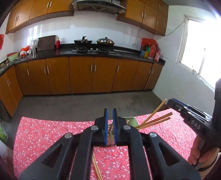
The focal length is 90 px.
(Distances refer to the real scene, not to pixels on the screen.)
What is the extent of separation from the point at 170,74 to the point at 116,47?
1337mm

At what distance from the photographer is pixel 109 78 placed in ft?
4.85

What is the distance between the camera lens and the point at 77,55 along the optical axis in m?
1.08

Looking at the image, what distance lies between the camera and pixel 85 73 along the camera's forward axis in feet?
4.21

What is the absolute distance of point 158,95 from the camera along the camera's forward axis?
189.0 centimetres

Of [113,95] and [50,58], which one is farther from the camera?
[113,95]

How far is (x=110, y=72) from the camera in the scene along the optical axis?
1407 mm

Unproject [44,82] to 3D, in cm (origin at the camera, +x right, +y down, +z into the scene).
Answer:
(-109.8, -12.4, 111.2)

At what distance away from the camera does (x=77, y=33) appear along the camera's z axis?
129.4cm

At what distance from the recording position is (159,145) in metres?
0.05

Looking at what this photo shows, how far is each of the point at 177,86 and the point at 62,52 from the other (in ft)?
7.35

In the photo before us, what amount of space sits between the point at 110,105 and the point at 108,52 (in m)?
0.94

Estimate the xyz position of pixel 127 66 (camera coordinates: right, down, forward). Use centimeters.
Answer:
(29.5, -42.3, 142.1)

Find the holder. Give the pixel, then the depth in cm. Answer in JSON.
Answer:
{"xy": [132, 121], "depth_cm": 29.8}

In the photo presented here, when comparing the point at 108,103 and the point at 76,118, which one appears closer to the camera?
the point at 76,118

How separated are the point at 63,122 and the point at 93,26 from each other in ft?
5.63

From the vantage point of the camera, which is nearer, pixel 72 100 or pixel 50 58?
pixel 50 58

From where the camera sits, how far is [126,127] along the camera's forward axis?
78mm
